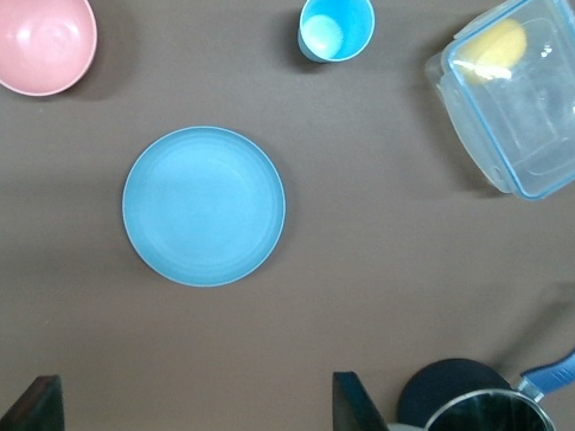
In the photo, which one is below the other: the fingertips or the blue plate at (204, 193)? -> The fingertips
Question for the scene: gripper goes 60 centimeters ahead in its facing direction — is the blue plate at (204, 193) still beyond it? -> No
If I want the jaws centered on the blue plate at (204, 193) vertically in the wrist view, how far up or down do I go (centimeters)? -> up by 3.5
